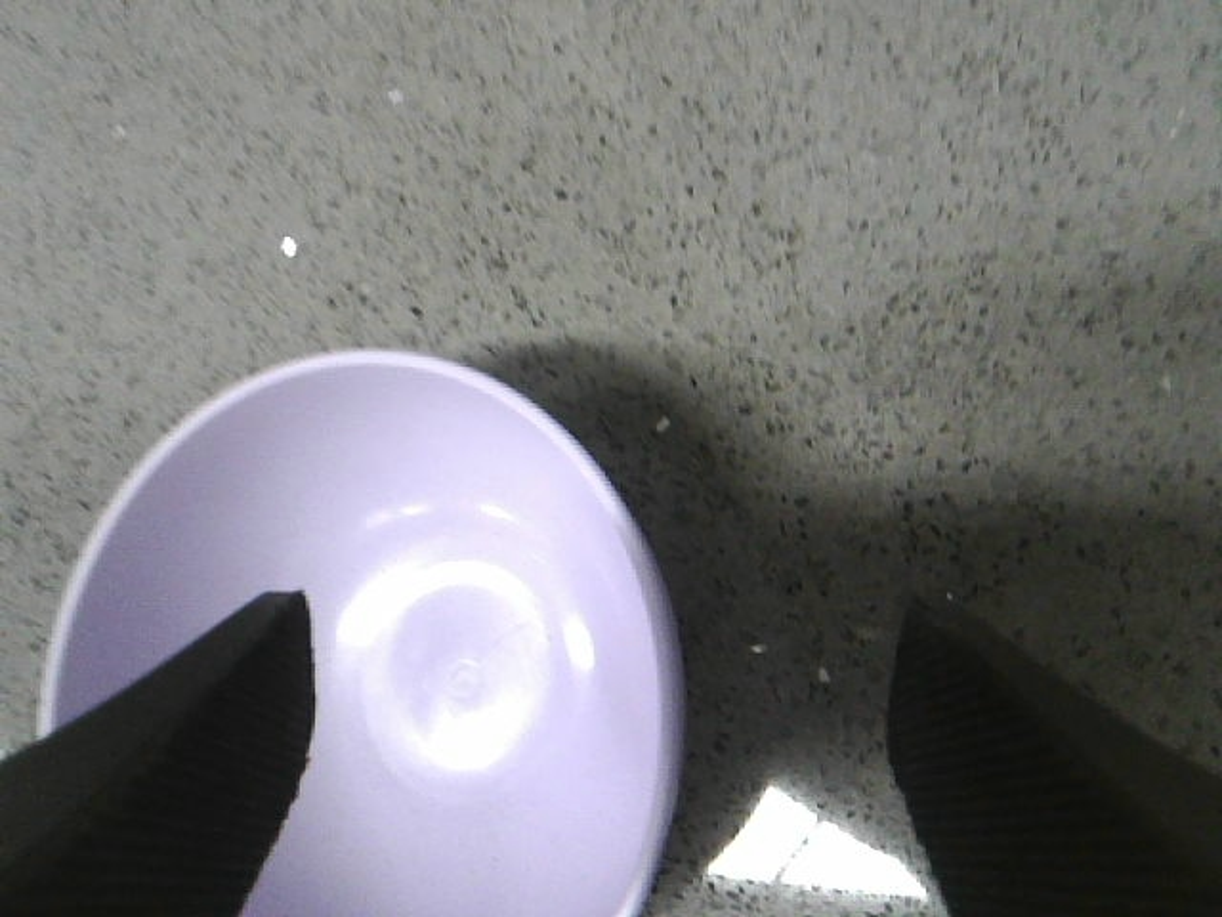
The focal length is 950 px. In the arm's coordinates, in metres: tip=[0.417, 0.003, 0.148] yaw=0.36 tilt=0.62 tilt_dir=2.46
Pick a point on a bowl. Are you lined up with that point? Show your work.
Bowl: pixel (384, 631)
Going straight down, the gripper lands at: (674, 649)
Gap right in the image ≈ -0.080 m
Gap up in the image ≈ -0.002 m
Image right, in the arm's axes = (cos(yaw), sin(yaw)) = (cos(0.36), sin(0.36)) = (0.936, 0.352)
Image up, in the arm's axes = (-sin(yaw), cos(yaw)) = (-0.352, 0.936)
Move = gap right × image right + gap up × image up = -0.080 × (0.936, 0.352) + (-0.002) × (-0.352, 0.936) = (-0.074, -0.030) m
Goal = tip + move = (0.417, 0.003) + (-0.074, -0.030) = (0.343, -0.027) m
Distance to move = √((-0.074)² + (-0.030)²) = 0.080 m
Lined up (within 0.02 m)? 0.080 ≥ 0.02, so no
